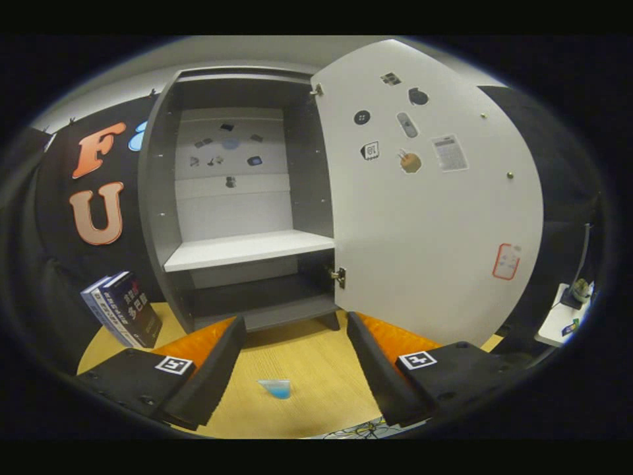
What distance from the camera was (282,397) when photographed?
30.8 centimetres

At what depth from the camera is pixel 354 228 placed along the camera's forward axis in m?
0.454

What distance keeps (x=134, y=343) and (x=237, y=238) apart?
476mm

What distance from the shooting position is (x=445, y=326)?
27.9cm

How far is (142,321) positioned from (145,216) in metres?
0.375

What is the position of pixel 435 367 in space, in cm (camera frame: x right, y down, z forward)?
(5.6, 6.4, 6.8)

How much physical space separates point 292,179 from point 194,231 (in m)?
0.377

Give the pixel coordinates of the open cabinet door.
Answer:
[428,198]

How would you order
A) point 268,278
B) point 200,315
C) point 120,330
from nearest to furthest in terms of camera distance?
point 120,330
point 200,315
point 268,278

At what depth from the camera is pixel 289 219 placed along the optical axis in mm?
750

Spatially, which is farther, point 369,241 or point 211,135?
point 211,135

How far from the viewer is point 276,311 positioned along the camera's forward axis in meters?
0.565

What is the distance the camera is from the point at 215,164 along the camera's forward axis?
1.983 ft

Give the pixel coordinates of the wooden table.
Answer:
(316, 369)

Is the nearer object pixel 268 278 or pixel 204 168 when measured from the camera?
pixel 204 168

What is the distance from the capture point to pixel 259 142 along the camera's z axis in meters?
0.665

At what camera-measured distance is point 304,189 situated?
0.638 meters

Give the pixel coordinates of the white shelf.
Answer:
(246,249)

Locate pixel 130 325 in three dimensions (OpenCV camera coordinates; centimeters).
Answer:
(-45.1, 24.6, 33.6)

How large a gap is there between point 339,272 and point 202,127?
0.684 m
